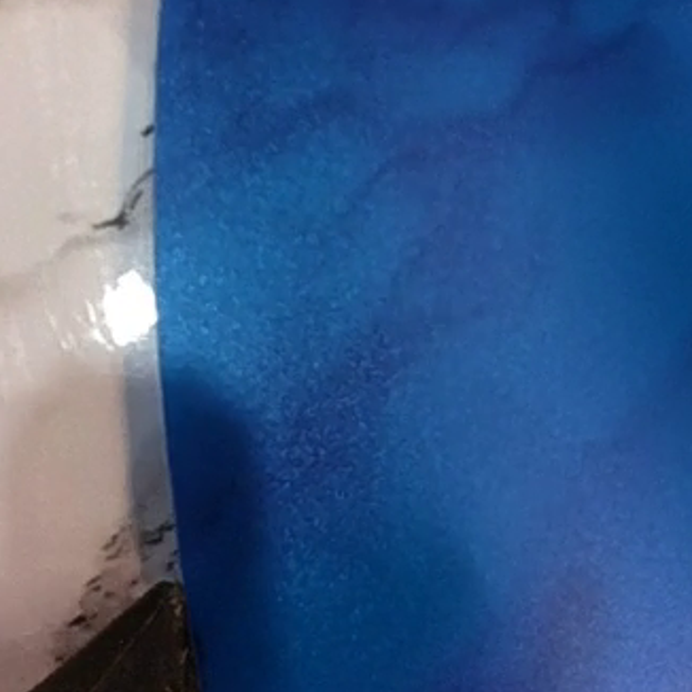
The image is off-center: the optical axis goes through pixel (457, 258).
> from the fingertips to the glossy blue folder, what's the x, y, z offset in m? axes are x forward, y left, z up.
(0.045, -0.024, 0.047)
